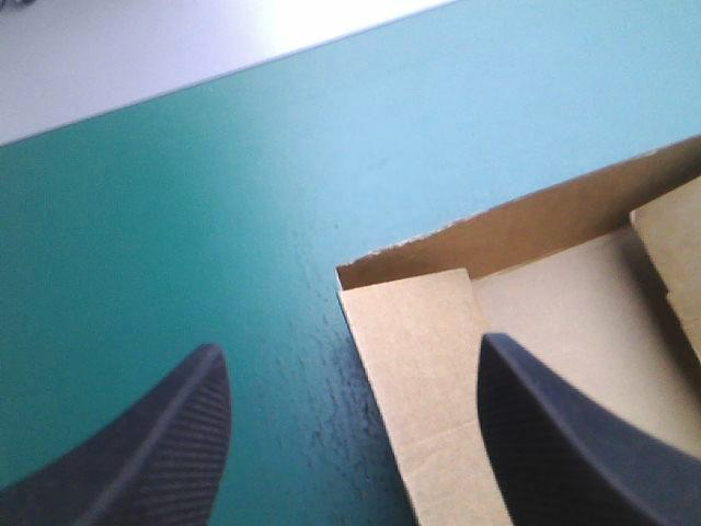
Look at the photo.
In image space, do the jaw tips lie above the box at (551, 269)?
no
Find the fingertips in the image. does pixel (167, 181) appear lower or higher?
higher
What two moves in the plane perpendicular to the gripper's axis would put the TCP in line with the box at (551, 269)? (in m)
right 0.159 / down 0.101
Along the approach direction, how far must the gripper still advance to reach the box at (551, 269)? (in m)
0.281
